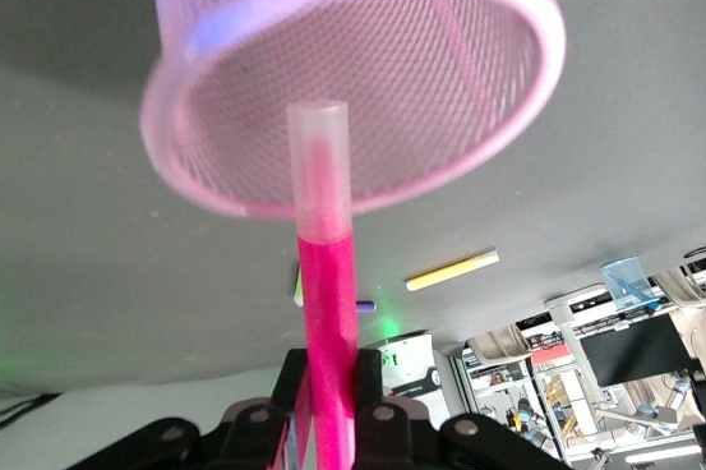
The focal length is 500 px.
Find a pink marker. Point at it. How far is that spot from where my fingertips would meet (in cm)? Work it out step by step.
Where the fingertips would meet: pixel (335, 399), depth ≈ 16.4 cm
Pink marker: pixel (326, 350), depth ≈ 14.5 cm
Forward = object depth − fingertip depth = 14.5 − 16.4 = -1.9 cm
Right of the fingertips ≈ -0.1 cm
Down from the fingertips ≈ -2.2 cm
Straight-line distance = √(forward² + right² + down²) = √((-1.9)² + (-0.1)² + (-2.2)²) = 2.9 cm
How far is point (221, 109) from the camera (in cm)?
15.3
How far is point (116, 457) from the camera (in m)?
0.104
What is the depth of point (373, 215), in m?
0.420
